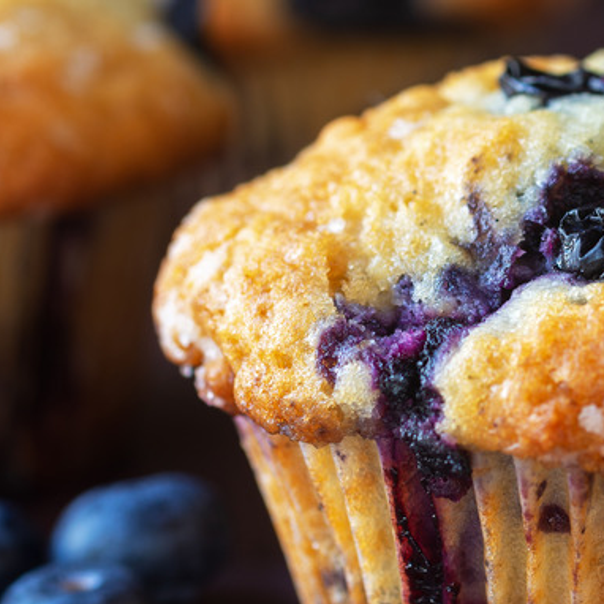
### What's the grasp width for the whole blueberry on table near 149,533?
0.018 metres

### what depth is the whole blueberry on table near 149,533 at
0.213 metres

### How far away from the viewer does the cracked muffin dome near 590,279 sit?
0.170 metres

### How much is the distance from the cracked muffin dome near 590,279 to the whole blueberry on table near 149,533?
0.066 metres

